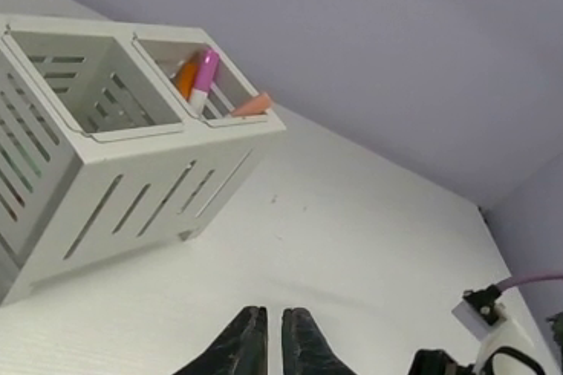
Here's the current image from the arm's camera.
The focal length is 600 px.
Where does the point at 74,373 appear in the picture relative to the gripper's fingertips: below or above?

Below.

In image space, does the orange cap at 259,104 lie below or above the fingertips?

Above.

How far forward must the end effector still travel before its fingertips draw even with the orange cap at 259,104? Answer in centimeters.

26.9

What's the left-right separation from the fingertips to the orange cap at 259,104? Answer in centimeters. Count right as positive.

-2.0

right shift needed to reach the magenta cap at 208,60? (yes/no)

No.

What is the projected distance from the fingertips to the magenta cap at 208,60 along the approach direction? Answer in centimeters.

30.2

